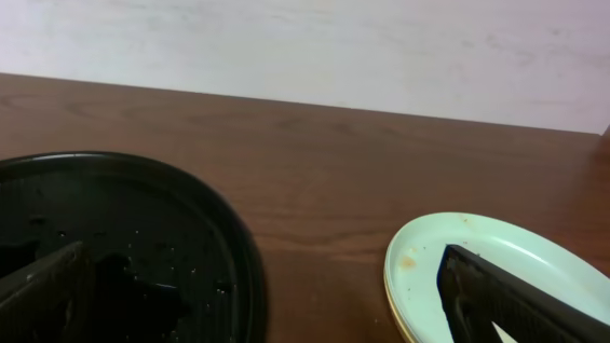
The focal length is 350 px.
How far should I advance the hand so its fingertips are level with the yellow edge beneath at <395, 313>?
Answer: 10.8 cm
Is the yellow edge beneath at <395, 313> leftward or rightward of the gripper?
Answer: Right
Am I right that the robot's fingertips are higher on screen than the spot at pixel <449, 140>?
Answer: No
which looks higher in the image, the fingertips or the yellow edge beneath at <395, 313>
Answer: The fingertips
